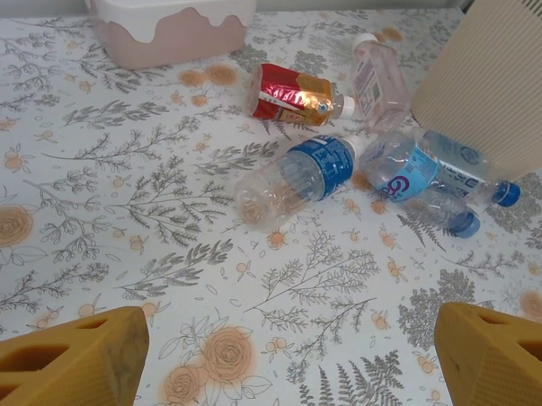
Input: Is the gripper currently left of the pale bottle at (377, 83)?
Output: Yes.
Input: Please state how far the red-labelled bottle at (292, 96) has to travel left/right, up/down and forward/back, in directions relative to the camera, to get to the pale bottle at (377, 83). Answer in cm.
Output: right by 11.3 / up by 3.2 / forward by 5.2
